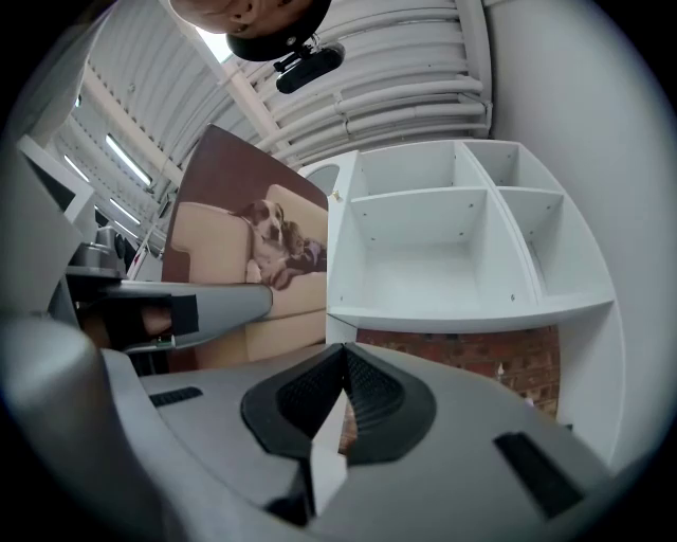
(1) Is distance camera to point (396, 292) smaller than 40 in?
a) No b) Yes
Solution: b) Yes
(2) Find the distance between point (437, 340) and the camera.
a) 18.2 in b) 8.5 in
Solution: a) 18.2 in
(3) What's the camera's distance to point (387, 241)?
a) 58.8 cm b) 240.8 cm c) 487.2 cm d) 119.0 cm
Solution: a) 58.8 cm
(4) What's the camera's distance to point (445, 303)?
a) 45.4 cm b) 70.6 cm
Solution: a) 45.4 cm
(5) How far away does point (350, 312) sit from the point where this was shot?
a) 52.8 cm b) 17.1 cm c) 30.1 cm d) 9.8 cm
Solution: c) 30.1 cm
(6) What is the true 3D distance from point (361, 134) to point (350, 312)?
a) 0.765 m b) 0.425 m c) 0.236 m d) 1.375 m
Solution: d) 1.375 m
